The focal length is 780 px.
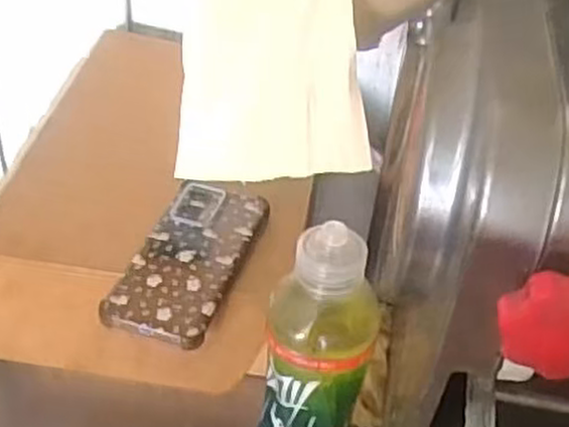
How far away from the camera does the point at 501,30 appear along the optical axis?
1.176 ft

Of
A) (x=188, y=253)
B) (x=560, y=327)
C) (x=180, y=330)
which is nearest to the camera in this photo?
(x=560, y=327)

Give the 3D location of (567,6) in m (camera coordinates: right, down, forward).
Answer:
(0.134, -0.098, 0.370)

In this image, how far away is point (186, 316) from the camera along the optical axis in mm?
558

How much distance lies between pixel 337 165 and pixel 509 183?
188 mm

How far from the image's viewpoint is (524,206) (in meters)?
0.29

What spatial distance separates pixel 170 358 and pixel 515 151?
0.34 m

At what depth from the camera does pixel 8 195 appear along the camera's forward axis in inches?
26.28

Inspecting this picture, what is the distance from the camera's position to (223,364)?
56.4 cm

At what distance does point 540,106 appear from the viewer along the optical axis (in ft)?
1.00

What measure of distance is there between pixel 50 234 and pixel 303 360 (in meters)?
0.28

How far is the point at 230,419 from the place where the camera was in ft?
2.03

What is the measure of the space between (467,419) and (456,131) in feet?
0.52

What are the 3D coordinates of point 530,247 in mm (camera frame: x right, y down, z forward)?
(94, 13, 299)

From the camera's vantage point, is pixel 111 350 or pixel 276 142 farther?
pixel 111 350

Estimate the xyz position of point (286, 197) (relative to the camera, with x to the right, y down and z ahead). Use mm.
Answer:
(2, -14, 676)

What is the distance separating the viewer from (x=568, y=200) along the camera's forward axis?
0.29 metres

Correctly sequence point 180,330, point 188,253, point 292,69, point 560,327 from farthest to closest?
point 188,253, point 180,330, point 292,69, point 560,327

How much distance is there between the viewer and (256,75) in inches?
19.03

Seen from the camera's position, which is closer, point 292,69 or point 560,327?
point 560,327

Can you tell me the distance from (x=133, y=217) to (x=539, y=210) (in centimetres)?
41.7

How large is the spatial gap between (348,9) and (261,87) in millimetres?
76

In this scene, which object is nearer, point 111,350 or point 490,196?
point 490,196
